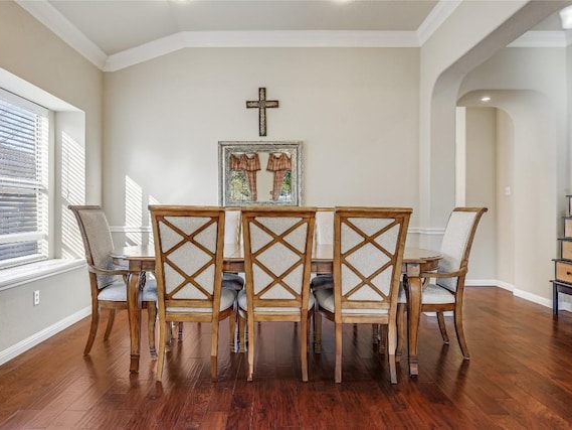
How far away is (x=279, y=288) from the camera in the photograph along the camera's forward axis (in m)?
2.20

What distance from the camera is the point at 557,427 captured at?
1781 mm

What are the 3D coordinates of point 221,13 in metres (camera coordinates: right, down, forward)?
(-0.64, -2.01, 3.63)

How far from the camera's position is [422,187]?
161 inches

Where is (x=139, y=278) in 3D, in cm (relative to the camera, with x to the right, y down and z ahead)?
(-95, 41, 235)

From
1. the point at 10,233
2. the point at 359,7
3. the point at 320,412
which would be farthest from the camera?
the point at 359,7

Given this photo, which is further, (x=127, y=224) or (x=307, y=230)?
(x=127, y=224)

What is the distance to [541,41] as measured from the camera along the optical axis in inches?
158

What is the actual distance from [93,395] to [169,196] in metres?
2.43

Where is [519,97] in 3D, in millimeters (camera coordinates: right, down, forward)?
(2678, -1353, 4300)

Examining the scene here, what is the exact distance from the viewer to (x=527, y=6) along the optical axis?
2465 mm

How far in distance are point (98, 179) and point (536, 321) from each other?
4677 millimetres

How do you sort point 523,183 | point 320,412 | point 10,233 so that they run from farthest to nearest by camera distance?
1. point 523,183
2. point 10,233
3. point 320,412

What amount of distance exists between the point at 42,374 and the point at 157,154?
8.23ft

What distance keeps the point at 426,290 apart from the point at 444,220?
156 centimetres

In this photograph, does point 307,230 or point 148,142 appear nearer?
point 307,230

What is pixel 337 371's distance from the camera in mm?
2222

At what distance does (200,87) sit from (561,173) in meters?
4.07

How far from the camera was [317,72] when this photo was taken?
414 centimetres

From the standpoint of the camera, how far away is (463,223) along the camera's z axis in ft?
8.74

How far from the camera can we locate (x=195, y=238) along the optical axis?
83.8 inches

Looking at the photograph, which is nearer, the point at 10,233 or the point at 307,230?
the point at 307,230

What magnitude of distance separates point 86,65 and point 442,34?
3615 mm
